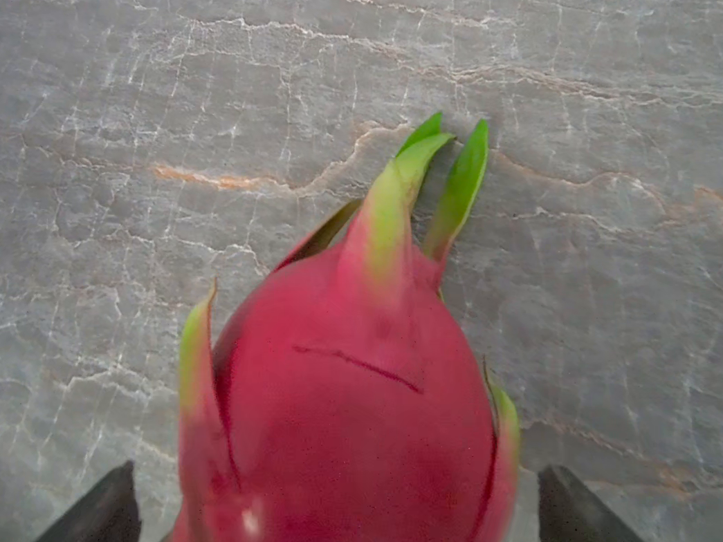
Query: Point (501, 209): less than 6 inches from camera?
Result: no
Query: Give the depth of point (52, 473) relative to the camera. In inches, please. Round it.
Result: around 7 inches
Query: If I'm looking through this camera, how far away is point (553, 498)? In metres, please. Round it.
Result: around 0.09 metres
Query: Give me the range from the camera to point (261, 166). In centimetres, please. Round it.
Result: around 21 centimetres
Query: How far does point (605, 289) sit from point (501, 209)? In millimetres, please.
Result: around 47 millimetres
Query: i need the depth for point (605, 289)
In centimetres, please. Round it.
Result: around 18 centimetres
